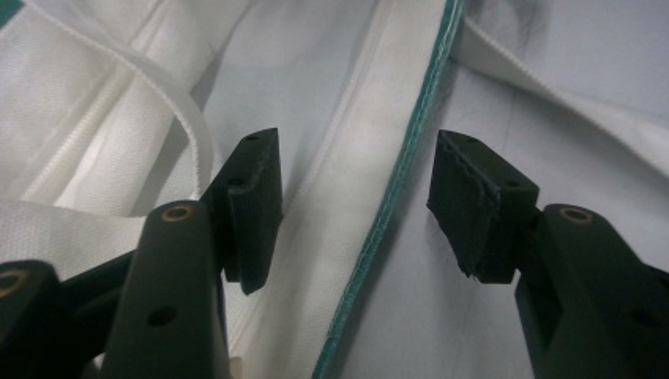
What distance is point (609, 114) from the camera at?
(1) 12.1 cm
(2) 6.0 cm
1
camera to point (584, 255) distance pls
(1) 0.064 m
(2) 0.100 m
1
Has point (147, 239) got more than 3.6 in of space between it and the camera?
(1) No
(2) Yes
1
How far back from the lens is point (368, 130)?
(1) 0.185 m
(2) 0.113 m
2
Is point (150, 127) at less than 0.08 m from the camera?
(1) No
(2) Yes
1
